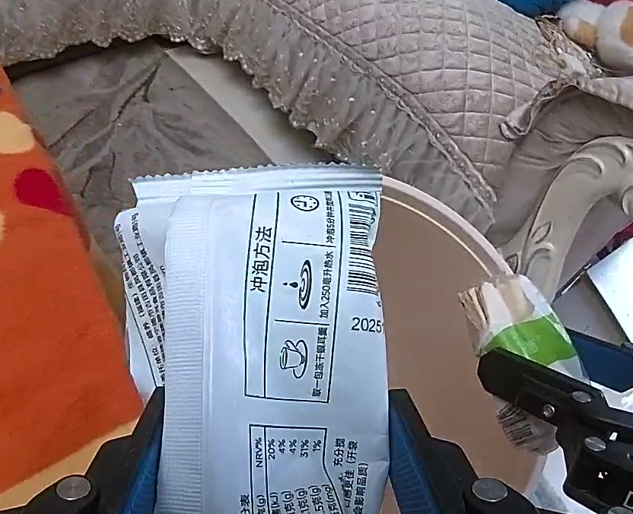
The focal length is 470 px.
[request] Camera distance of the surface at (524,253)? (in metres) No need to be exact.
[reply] 0.62
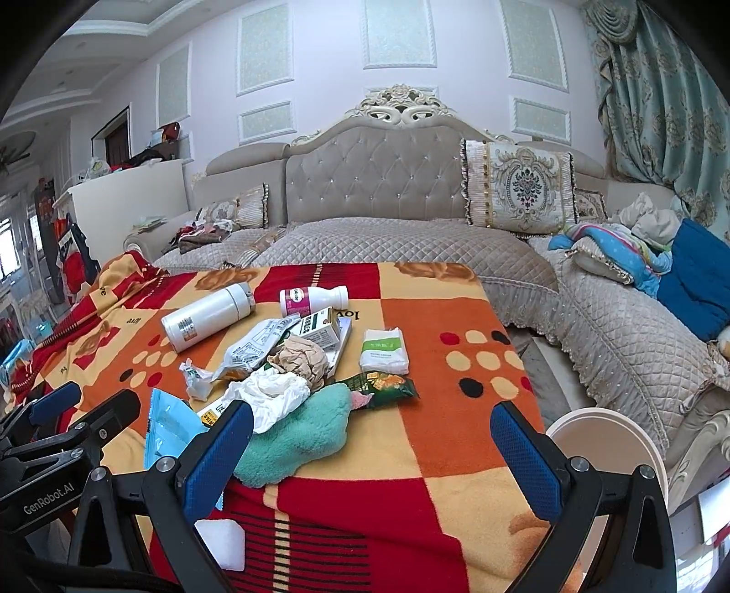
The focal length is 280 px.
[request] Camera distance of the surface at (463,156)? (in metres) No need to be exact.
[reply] 1.27
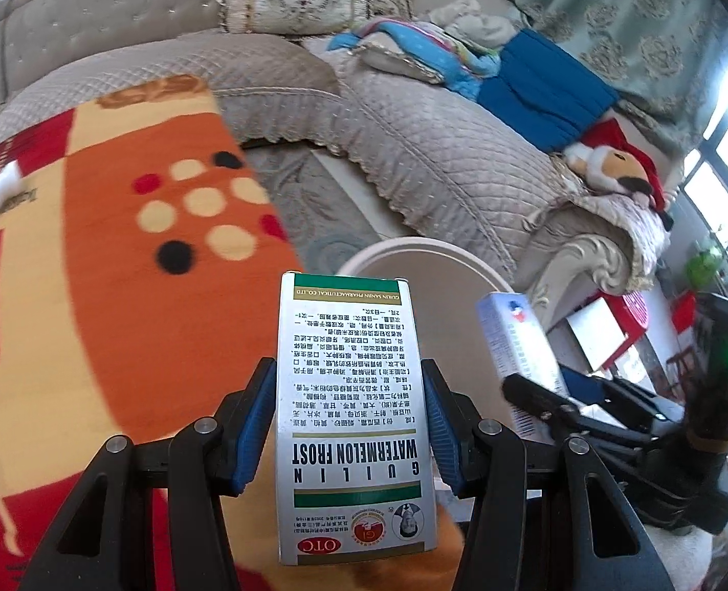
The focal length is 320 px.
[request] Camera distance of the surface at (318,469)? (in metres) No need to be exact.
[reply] 0.08
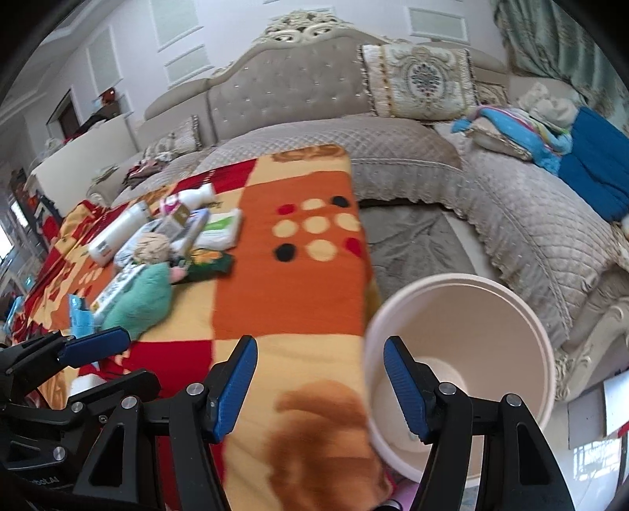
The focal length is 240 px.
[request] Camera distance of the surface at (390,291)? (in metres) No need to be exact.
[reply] 0.82
